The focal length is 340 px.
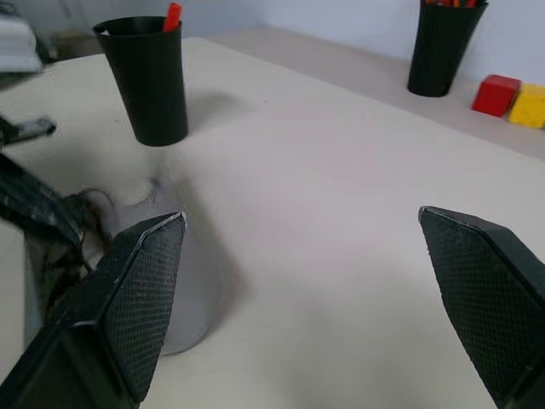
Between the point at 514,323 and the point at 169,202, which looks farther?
the point at 169,202

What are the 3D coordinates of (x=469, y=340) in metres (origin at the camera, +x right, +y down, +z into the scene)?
(0.046, 0.031, 0.076)

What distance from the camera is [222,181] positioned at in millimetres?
307

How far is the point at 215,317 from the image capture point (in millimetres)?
195

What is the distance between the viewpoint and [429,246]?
96 mm

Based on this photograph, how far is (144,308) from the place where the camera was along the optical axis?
0.230ft

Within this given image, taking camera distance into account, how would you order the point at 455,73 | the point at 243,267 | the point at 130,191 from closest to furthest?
the point at 243,267
the point at 130,191
the point at 455,73

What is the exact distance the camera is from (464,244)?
0.08m

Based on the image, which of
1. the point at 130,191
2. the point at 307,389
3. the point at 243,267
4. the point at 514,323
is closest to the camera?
the point at 514,323

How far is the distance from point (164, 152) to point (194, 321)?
217 mm

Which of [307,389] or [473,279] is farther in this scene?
[307,389]

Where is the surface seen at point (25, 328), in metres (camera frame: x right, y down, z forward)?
(-0.138, 0.071, 0.189)

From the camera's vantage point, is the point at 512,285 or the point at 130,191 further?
the point at 130,191

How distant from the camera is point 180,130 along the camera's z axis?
37.8 cm

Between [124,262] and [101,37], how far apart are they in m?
0.32

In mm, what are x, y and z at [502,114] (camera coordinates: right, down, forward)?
(301, -114, 429)

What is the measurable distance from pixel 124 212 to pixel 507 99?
46.6 cm

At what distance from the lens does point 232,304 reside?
0.20 meters

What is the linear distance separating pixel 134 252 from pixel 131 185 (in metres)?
0.26

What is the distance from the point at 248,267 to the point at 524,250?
172 mm

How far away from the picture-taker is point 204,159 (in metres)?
0.34

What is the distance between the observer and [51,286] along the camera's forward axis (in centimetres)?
20.0
